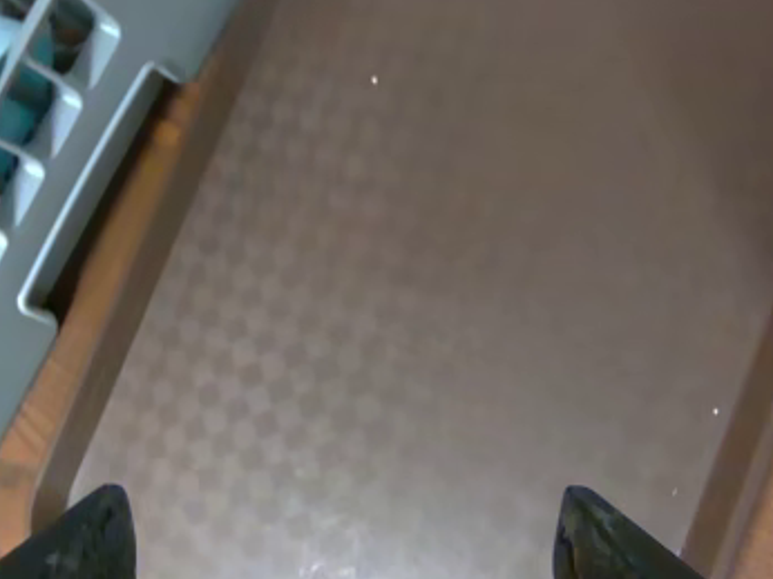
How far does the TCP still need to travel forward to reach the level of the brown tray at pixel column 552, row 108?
10.0 inches
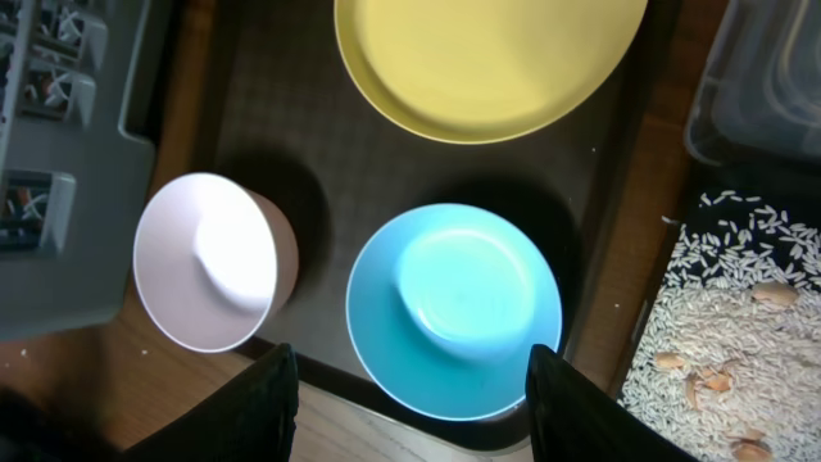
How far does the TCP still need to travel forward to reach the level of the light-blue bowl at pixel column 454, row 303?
6.0 inches
